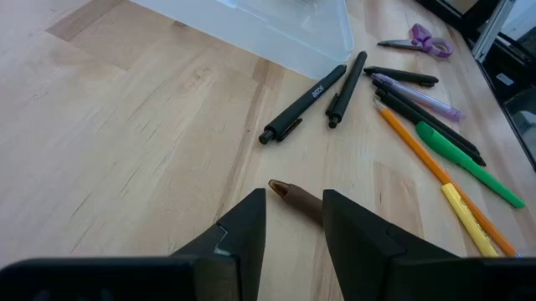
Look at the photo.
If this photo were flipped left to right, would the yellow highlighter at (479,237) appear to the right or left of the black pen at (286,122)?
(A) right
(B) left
(B)

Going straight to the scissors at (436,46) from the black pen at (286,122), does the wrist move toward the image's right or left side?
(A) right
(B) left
(A)

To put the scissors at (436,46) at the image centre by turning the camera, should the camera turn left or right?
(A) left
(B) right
(B)

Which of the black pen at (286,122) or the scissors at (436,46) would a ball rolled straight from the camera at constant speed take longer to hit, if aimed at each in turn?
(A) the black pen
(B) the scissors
(B)

